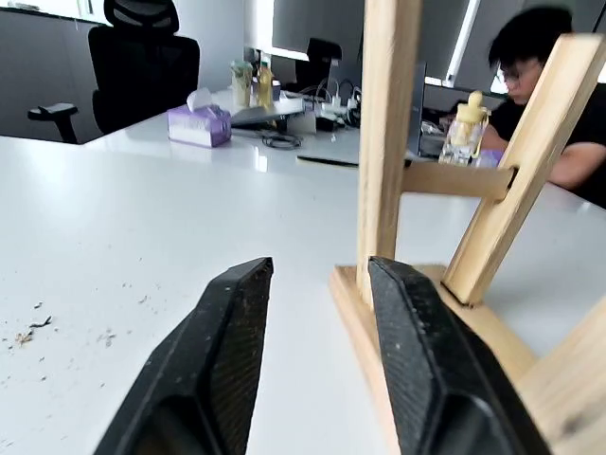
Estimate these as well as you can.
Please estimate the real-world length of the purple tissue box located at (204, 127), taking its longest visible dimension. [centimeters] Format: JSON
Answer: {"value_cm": 12.9}
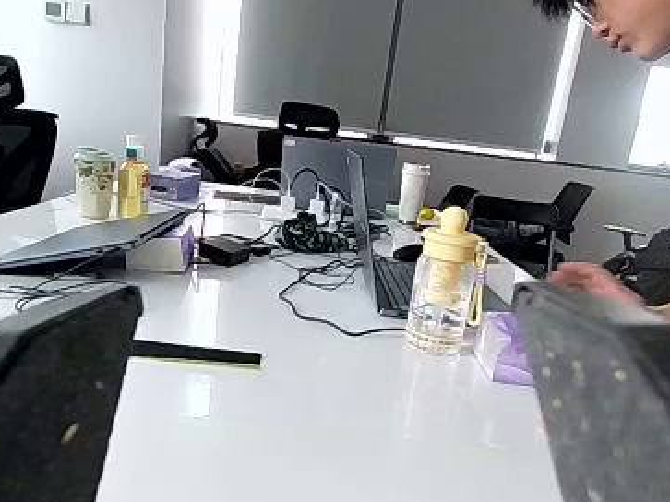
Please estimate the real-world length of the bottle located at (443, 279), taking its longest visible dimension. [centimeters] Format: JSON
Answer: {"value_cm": 18.5}
